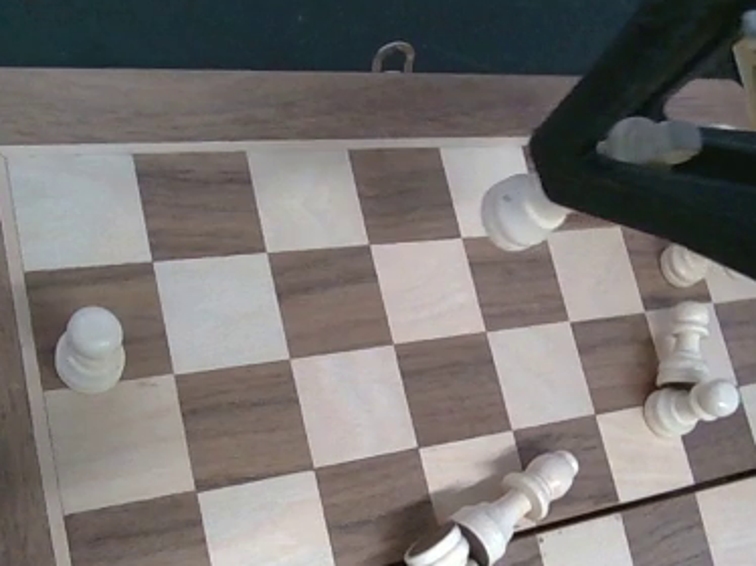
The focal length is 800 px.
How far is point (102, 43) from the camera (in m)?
0.235
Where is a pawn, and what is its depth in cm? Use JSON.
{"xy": [676, 409], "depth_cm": 24.0}
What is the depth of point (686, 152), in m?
0.155
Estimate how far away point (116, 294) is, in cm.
19.6
